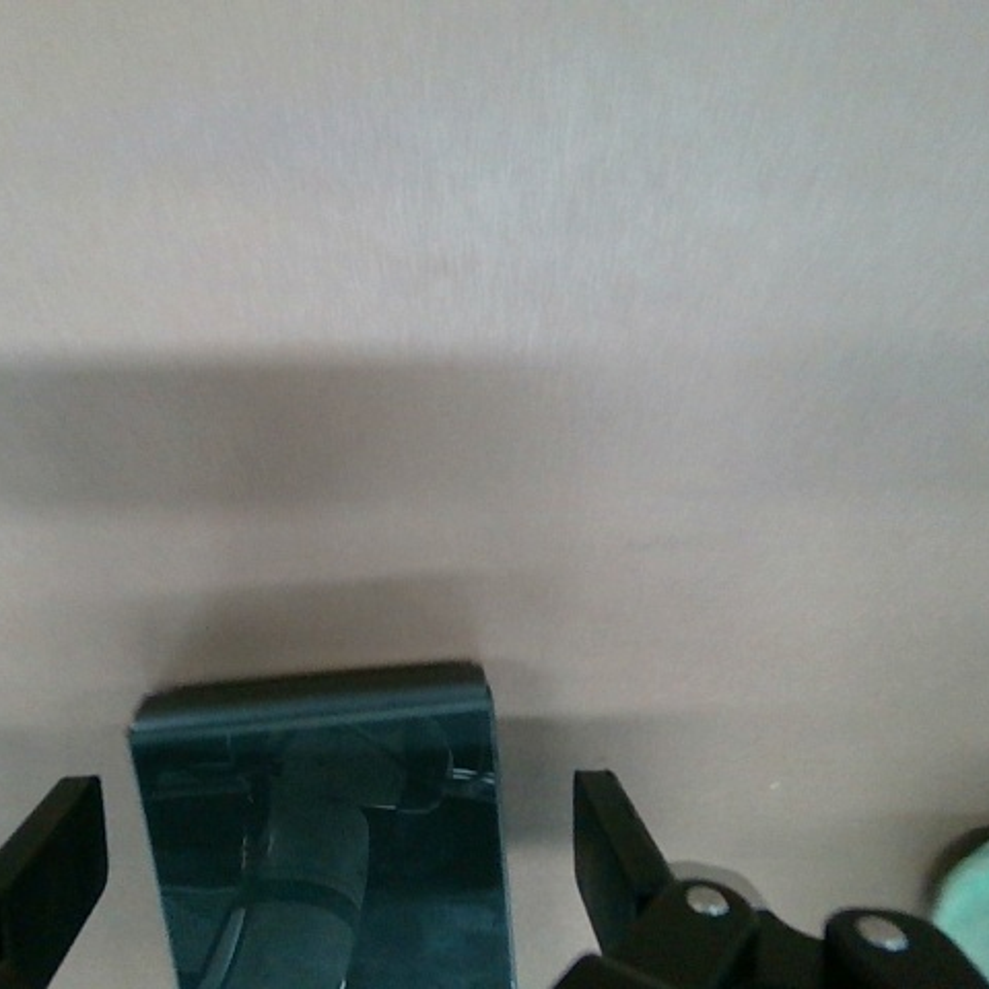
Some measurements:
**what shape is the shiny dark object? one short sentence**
It's rectangular with slightly rounded corners.

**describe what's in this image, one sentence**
A dark, glossy rectangular object sits on a pale surface between two black gripper fingers, with part of a mint-green object at the lower right edge.

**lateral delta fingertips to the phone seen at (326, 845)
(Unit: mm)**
2 left

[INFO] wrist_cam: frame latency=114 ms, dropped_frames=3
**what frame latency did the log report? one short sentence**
The log reported a frame latency of 114 ms.

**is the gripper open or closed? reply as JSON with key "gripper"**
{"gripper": "open"}

